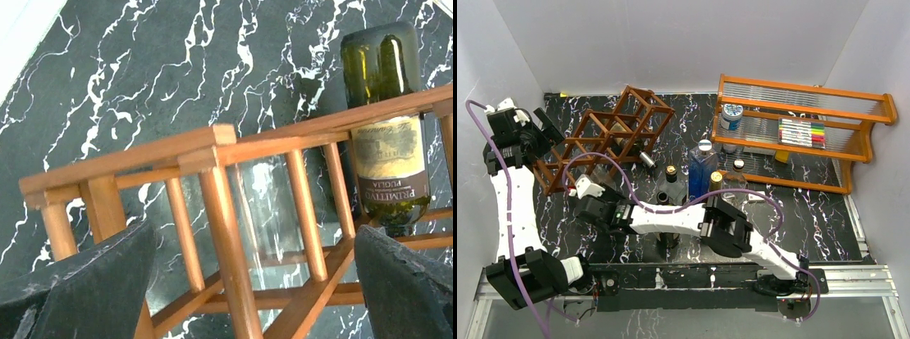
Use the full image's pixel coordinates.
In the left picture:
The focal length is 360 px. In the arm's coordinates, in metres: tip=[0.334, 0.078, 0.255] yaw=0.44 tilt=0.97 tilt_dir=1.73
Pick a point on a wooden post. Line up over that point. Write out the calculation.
Wooden post: pixel (232, 264)
Going straight down, the gripper lands at: (171, 210)
Gap right in the picture ≈ -0.005 m (measured parallel to the ground, though from here the point appears right of the landing spot)
Gap up in the picture ≈ -0.016 m
Picture right, in the arm's axes = (cos(yaw), sin(yaw)) = (cos(0.44), sin(0.44)) = (0.905, 0.426)
Picture up, in the arm's axes = (-sin(yaw), cos(yaw)) = (-0.426, 0.905)
Move = gap right × picture right + gap up × picture up = -0.005 × (0.905, 0.426) + (-0.016) × (-0.426, 0.905) = (0.002, -0.017) m
New position = tip + move = (0.334, 0.078) + (0.002, -0.017) = (0.336, 0.061) m
Distance to move = √(0.002² + (-0.017)²) = 0.017 m
Lined up already (within 0.02 m)? 0.017 < 0.02, so yes
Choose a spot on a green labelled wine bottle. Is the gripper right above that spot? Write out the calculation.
Green labelled wine bottle: pixel (388, 158)
Going straight down, the gripper lands at: (171, 210)
Gap right in the picture ≈ 0.202 m
Gap up in the picture ≈ 0.053 m
Picture right, in the arm's axes = (cos(yaw), sin(yaw)) = (cos(0.44), sin(0.44)) = (0.905, 0.426)
Picture up, in the arm's axes = (-sin(yaw), cos(yaw)) = (-0.426, 0.905)
Move = gap right × picture right + gap up × picture up = 0.202 × (0.905, 0.426) + 0.053 × (-0.426, 0.905) = (0.160, 0.134) m
New position = tip + move = (0.334, 0.078) + (0.160, 0.134) = (0.494, 0.212) m
Distance to move = √(0.160² + 0.134²) = 0.209 m
Lined up (within 0.02 m)? 0.209 ≥ 0.02, so no
